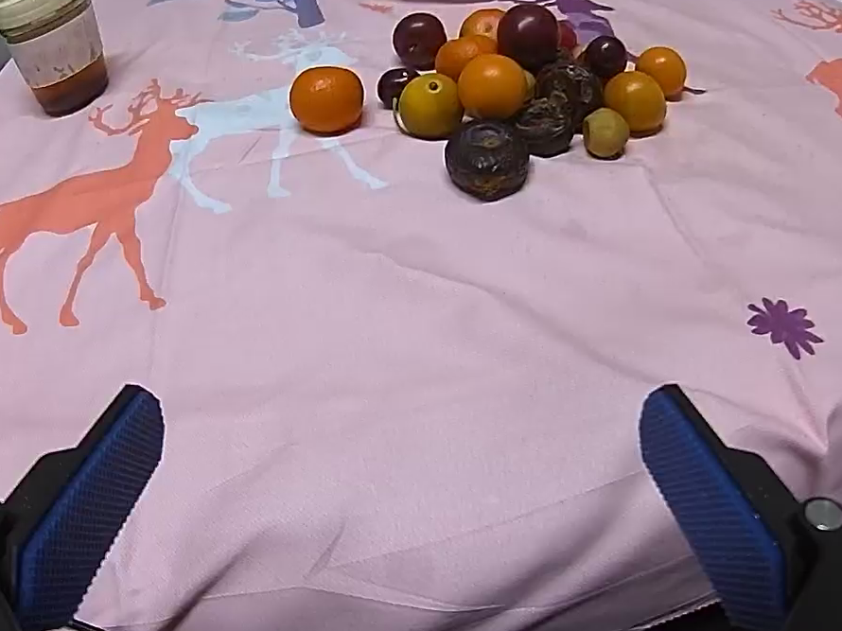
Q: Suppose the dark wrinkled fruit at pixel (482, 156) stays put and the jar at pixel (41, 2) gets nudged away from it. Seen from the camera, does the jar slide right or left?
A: left
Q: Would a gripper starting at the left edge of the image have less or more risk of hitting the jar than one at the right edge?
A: more
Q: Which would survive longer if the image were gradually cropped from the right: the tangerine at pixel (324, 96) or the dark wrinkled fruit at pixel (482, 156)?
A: the tangerine
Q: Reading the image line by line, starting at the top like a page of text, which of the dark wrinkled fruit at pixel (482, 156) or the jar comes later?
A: the dark wrinkled fruit
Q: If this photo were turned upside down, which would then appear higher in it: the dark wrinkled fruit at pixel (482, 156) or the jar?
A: the dark wrinkled fruit
